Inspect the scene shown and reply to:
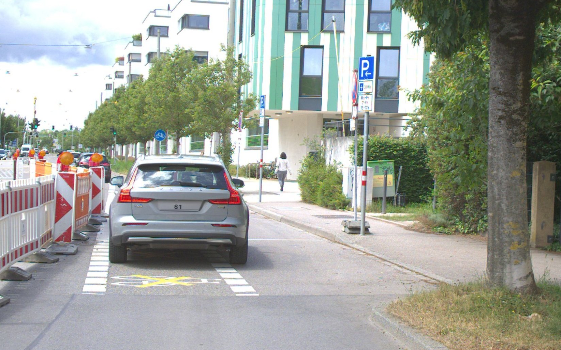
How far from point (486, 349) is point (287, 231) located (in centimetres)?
1496

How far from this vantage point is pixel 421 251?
1850 centimetres

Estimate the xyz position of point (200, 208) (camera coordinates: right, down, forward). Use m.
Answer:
(-1.00, 0.42, 14.59)

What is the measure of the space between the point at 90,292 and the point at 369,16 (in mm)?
46153

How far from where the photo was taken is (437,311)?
34.3 feet

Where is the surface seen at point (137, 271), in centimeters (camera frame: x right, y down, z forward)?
(-182, 122, 1483)

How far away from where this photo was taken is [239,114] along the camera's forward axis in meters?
44.0

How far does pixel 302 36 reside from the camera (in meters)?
58.1

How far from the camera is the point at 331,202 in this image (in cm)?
3346

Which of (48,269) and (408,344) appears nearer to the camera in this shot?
(408,344)

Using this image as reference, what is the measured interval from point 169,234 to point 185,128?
155ft

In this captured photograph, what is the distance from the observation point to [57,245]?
57.1ft

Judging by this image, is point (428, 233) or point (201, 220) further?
point (428, 233)

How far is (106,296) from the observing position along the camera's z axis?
12.3m

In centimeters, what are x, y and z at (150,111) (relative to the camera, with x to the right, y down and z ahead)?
(-801, -388, 7169)

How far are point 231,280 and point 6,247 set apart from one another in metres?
2.86

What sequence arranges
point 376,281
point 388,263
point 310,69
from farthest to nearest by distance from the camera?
point 310,69
point 388,263
point 376,281

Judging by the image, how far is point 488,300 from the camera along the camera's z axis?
34.0 ft

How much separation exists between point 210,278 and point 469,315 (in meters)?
4.65

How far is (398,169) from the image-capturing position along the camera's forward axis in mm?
31139

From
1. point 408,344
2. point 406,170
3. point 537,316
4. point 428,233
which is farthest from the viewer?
point 406,170

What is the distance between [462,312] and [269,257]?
729cm
